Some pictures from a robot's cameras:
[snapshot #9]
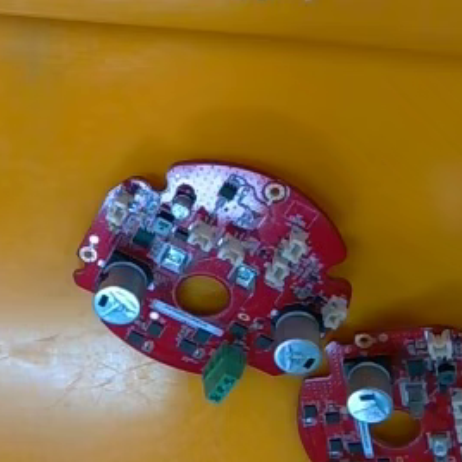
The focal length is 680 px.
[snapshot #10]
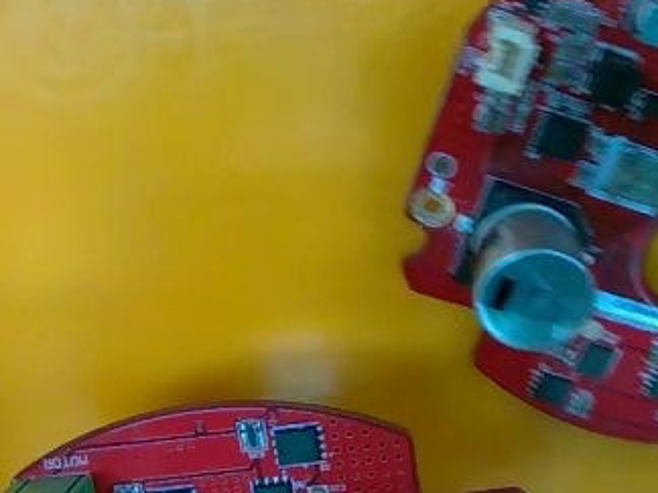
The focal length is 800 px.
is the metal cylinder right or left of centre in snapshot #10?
right
